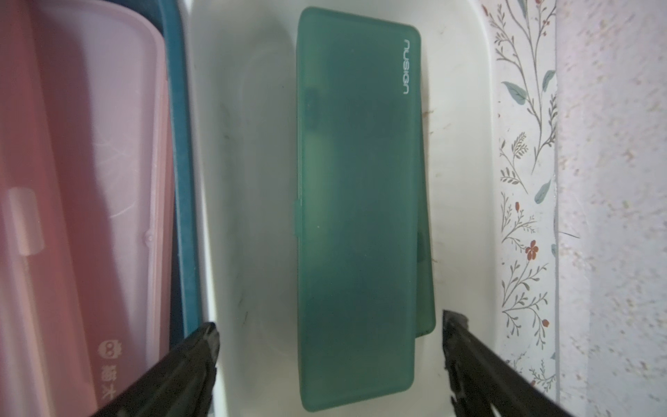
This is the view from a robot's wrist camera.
Operator: the camera and the white storage box at 245,180 more than 60 mm apart?
Robot: Yes.
Operator: Can you tell how far the green pencil case at 357,202 is from the camera?
Robot: Approx. 136 mm.
Operator: What's the camera depth reading for the surface at 374,66?
Robot: Approx. 132 mm.
Operator: The surface at 192,125 vs the surface at 78,348: is the first one nearer the camera?
Robot: Yes.
Operator: Straight-line distance, the white storage box at 245,180 to the green pencil case at 357,202?
Robot: Approx. 74 mm.
Operator: Looking at this photo, what's the depth of the surface at 139,145?
Robot: Approx. 124 mm.
Operator: Estimate, in the real 3D scene, the distance from the surface at 192,125 to the surface at 139,145.
Robot: Approx. 55 mm.
Operator: How far away from the viewer does the surface at 197,325 sit?
Robot: Approx. 98 mm.
